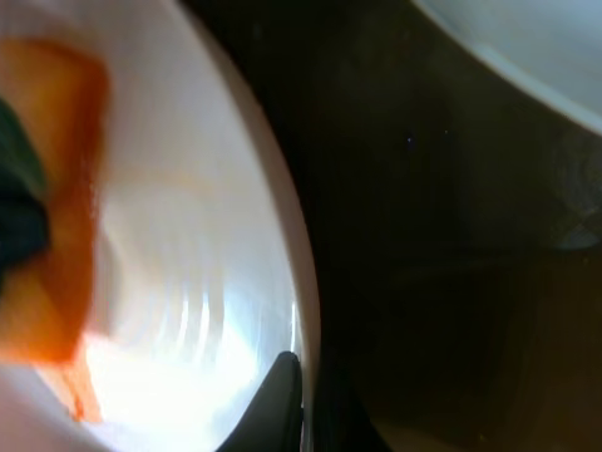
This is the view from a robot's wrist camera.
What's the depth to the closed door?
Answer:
I don't see the closed door anywhere in the frame.
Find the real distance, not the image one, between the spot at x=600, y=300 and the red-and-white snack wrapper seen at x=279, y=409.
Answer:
I don't see a red-and-white snack wrapper.
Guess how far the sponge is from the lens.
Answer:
Depth: 13.1 cm.
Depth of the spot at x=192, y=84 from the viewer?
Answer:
Around 10.1 cm.
